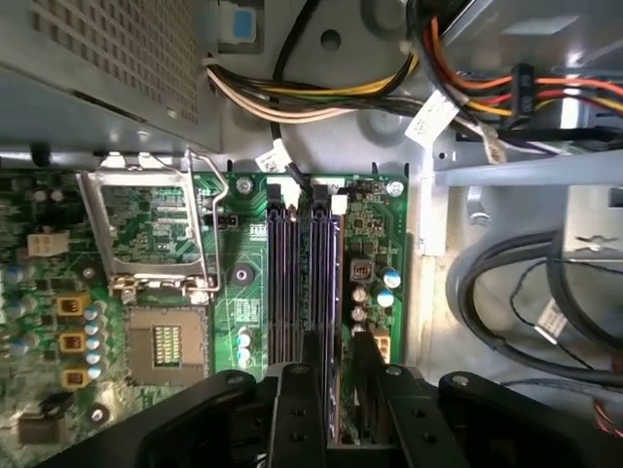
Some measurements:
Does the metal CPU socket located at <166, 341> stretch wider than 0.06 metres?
no
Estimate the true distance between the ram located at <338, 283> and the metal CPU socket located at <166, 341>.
0.091 metres
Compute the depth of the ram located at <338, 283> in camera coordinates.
0.180 metres
